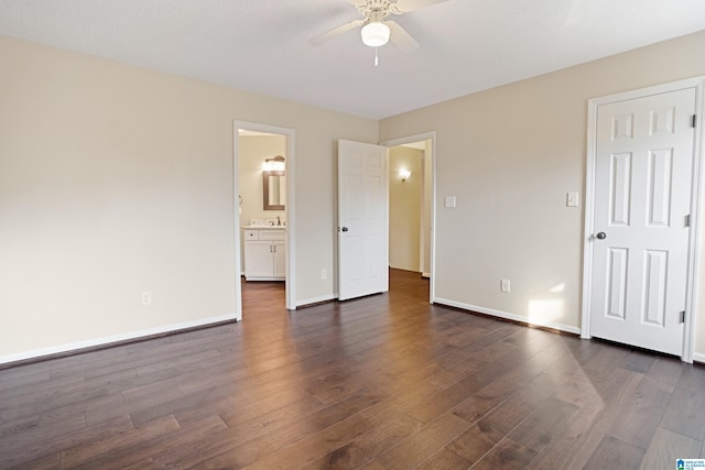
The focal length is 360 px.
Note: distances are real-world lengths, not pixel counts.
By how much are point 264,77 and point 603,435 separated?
12.3ft

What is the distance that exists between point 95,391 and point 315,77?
311cm

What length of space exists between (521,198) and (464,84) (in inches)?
52.1

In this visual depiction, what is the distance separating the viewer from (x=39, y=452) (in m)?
1.75

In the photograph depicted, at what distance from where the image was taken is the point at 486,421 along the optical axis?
1.99 metres

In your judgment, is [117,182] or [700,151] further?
[117,182]

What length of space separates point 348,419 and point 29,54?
3522 millimetres

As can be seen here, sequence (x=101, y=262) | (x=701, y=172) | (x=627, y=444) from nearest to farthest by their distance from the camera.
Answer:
(x=627, y=444)
(x=701, y=172)
(x=101, y=262)

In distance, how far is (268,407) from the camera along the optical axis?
7.02 ft

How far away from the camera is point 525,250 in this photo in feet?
11.9

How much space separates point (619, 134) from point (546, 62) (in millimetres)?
874

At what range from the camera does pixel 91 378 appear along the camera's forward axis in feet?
8.31

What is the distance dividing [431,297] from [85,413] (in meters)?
3.56

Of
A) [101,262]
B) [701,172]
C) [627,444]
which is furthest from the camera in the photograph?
[101,262]

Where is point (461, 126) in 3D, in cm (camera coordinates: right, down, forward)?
(126, -127, 412)

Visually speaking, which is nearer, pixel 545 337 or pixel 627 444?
pixel 627 444

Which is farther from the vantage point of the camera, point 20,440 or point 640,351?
point 640,351

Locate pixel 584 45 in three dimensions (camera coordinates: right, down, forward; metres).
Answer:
(1.83, -1.49, 2.79)

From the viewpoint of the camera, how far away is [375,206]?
496 centimetres

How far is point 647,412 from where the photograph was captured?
2062 millimetres

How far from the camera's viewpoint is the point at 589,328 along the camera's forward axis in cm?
321

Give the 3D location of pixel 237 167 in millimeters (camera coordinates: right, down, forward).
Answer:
(-1243, -725, 3832)

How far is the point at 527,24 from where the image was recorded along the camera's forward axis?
2.48 metres
